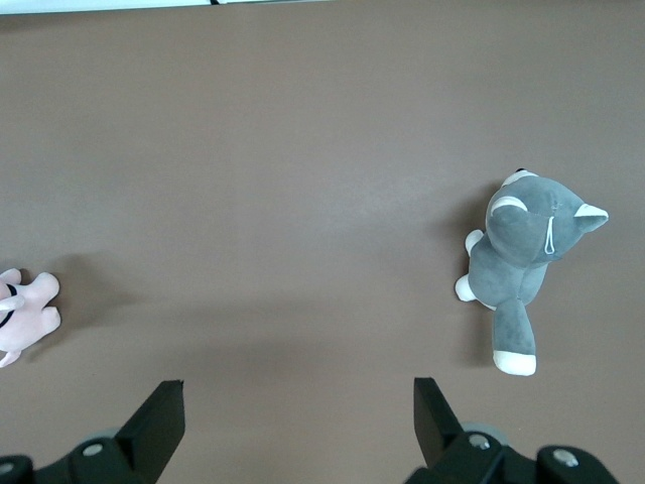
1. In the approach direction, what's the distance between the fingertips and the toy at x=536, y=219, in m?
The toy at x=536, y=219: 0.309 metres.
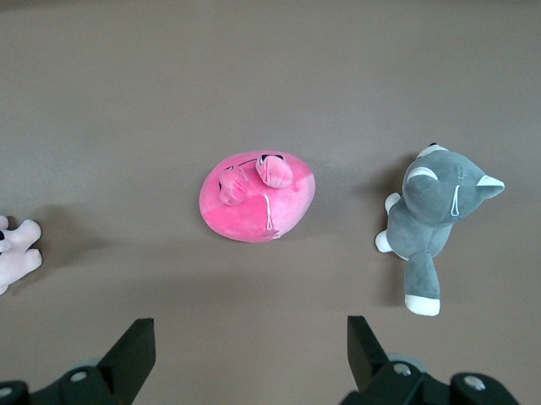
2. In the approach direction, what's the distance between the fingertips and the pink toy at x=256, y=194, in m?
The pink toy at x=256, y=194: 0.302 metres.
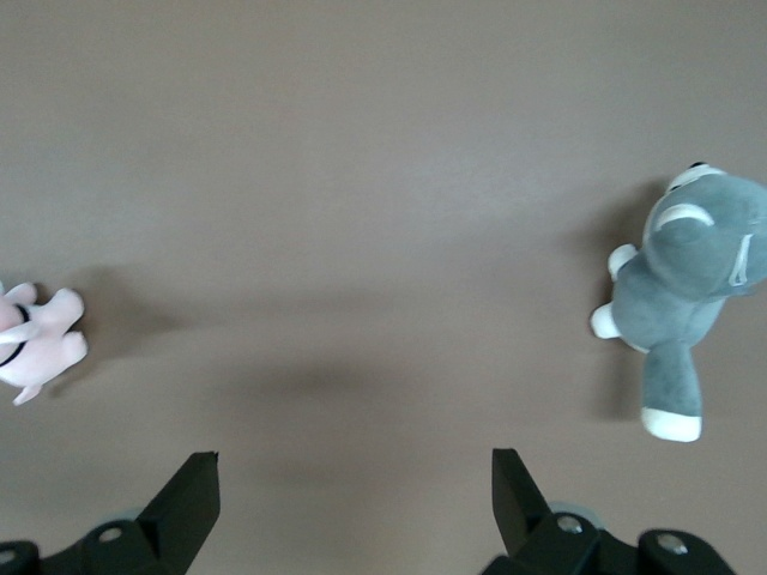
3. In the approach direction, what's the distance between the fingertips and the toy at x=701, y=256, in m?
The toy at x=701, y=256: 0.248 metres.
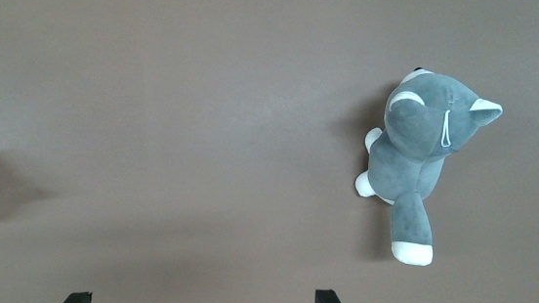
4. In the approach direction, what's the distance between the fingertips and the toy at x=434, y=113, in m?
The toy at x=434, y=113: 0.315 metres.
